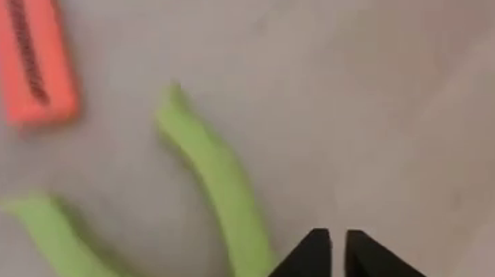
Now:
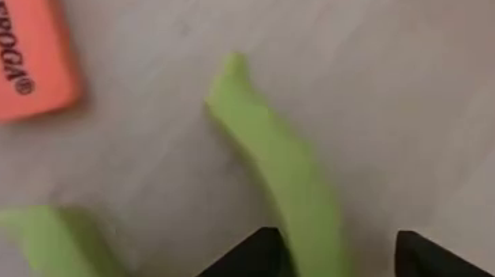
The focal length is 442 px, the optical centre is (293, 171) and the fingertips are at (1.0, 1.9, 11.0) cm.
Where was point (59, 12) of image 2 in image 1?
[69, 51]
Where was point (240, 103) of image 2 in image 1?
[181, 121]
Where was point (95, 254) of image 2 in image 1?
[85, 236]
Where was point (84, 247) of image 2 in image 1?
[77, 230]
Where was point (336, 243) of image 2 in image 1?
[255, 217]
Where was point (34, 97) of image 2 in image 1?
[49, 106]
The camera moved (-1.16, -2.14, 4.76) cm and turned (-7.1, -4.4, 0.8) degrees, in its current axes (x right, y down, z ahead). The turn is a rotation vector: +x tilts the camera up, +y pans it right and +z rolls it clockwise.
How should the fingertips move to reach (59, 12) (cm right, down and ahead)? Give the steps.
Same point in image 1: (69, 51)
Lens distortion: small
Without the rotation = (69, 51) rotated by (7.1, 4.4, -0.8) degrees = (100, -2)
Parallax in x = 100 − 59 = 41 px
Pixels from centre = 100 − 293 = -193 px
Depth = (focal length × move right − pixels from centre × move ahead) / parallax = (442 × (-1.16) − (-193) × 4.76) / 41 = (-512.72 − (-918.68)) / 41 = 405.96 / 41 = 9.9 cm
Right of the camera = (x − centre x) × depth / focal length = (59 − 293) × 9.9 / 442 = -5.2 cm
Down from the camera = (y − centre y) × depth / focal length = (12 − 171) × 9.9 / 442 = -3.6 cm
Offset = (right, down, depth) − fingertips = (-5.2, -3.6, 9.9) − (1.0, 1.9, 11.0) = (-6.2, -5.5, -1.1) cm
Between the fingers? no
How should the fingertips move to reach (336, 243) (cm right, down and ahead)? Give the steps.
Same point in image 1: (255, 217)
Lens distortion: small
Without the rotation = (255, 217) rotated by (7.1, 4.4, -0.8) degrees = (289, 162)
Parallax in y = 162 − 243 = -81 px
Pixels from centre = 162 − 171 = -9 px
Depth = (focal length × move down − pixels from centre × move ahead) / parallax = (442 × (-2.14) − (-9) × 4.76) / (-81) = (-945.88 − (-42.84)) / (-81) = -903.04 / (-81) = 11.1 cm
Right of the camera = (x − centre x) × depth / focal length = (336 − 293) × 11.1 / 442 = 1.1 cm
Down from the camera = (y − centre y) × depth / focal length = (243 − 171) × 11.1 / 442 = 1.8 cm
Offset = (right, down, depth) − fingertips = (1.1, 1.8, 11.1) − (1.0, 1.9, 11.0) = (0.1, -0.1, 0.1) cm
Between the fingers? yes
